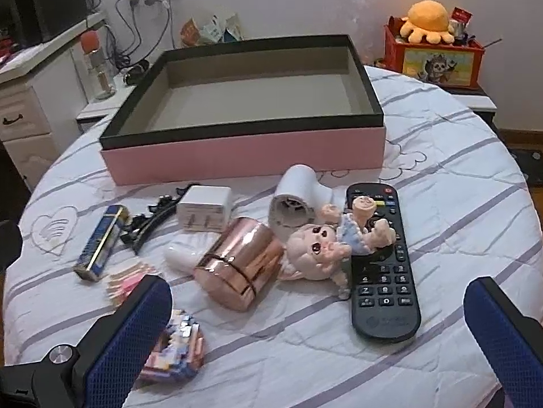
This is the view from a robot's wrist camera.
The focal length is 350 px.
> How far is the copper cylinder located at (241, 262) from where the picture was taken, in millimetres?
around 222 millimetres
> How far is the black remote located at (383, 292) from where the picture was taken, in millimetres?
around 222 millimetres
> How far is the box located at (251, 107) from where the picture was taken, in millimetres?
around 433 millimetres
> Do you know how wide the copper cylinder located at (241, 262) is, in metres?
around 0.044 metres
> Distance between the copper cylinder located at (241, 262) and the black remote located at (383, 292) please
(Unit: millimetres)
around 96 millimetres
